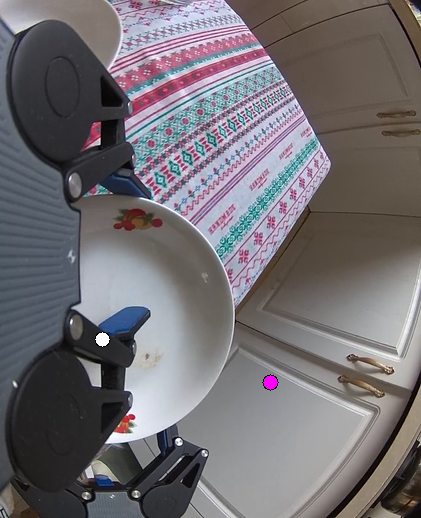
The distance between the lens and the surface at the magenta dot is 616 mm.
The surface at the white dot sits 75 mm from the camera.
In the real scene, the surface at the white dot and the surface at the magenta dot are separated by 679 mm, point to point.
